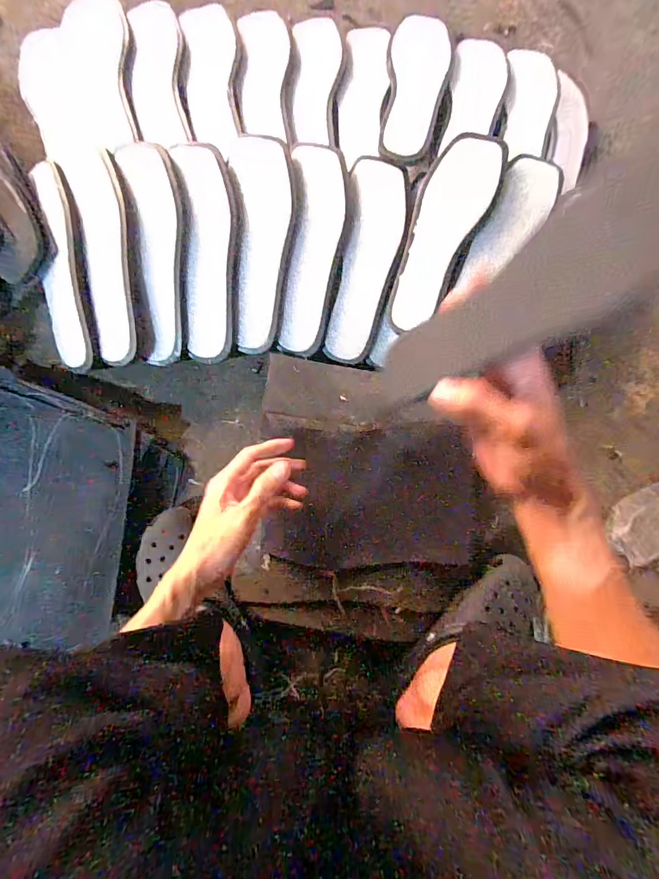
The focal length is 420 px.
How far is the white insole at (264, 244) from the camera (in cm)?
52.3
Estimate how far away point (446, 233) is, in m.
0.510
